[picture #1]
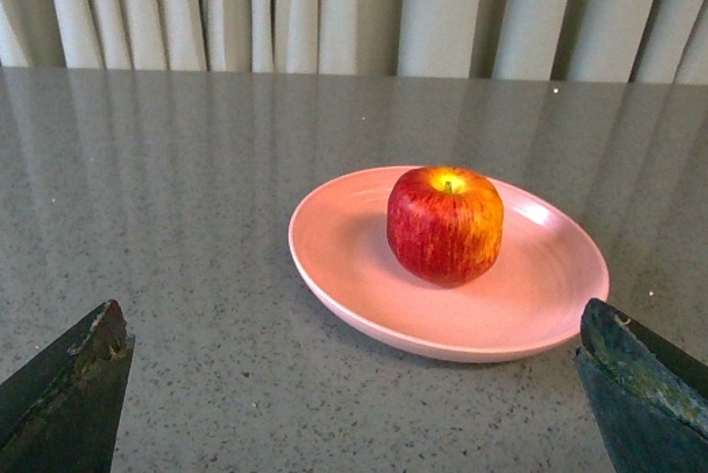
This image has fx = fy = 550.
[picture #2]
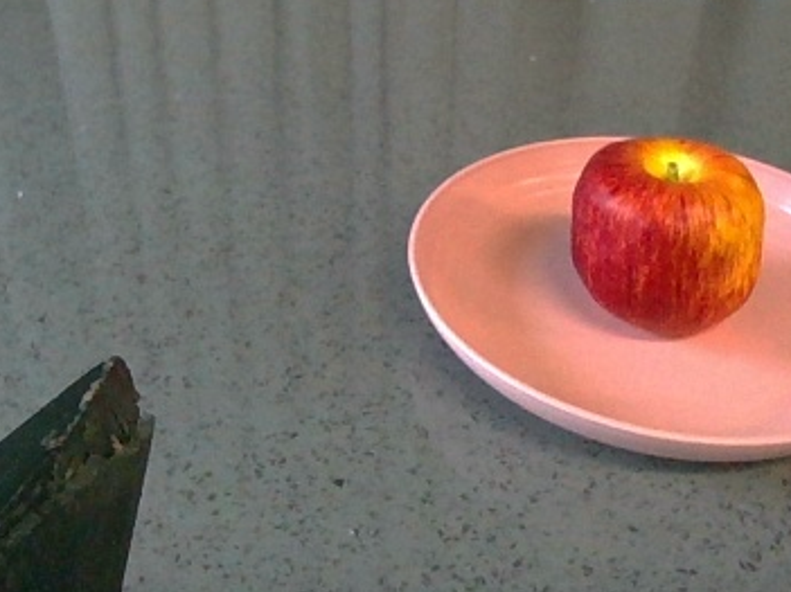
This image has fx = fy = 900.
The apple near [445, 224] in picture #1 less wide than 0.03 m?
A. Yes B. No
B. No
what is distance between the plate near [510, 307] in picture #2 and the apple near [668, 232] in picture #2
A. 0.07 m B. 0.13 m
A. 0.07 m
